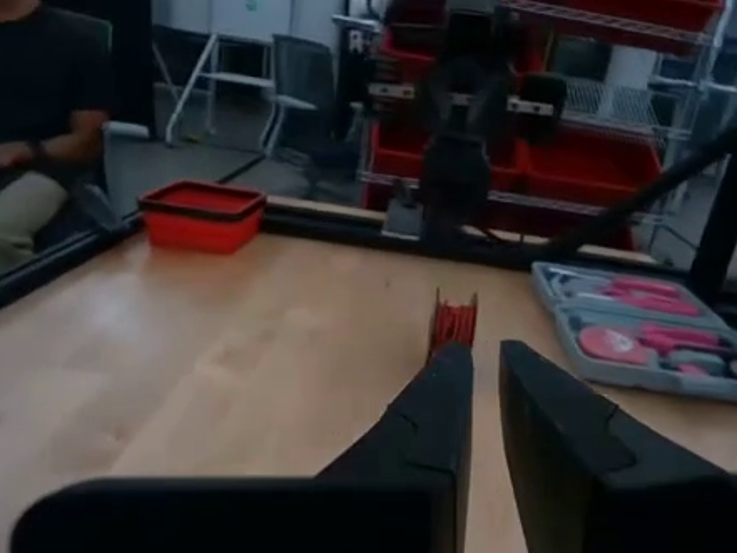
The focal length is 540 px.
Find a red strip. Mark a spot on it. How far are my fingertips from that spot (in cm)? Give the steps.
Where the fingertips would meet: at (486, 366), depth ≈ 11.0 cm
Red strip: at (453, 321), depth ≈ 44.1 cm
Ahead = object depth − fingertip depth = 44.1 − 11.0 = 33.1 cm
Right of the fingertips ≈ 0.4 cm
Down from the fingertips ≈ 2.1 cm
Straight-line distance = √(ahead² + right² + down²) = √(33.1² + 0.4² + 2.1²) = 33.2 cm
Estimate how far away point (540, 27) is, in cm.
184.5
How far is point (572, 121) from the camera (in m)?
2.153
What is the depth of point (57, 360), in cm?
38.9
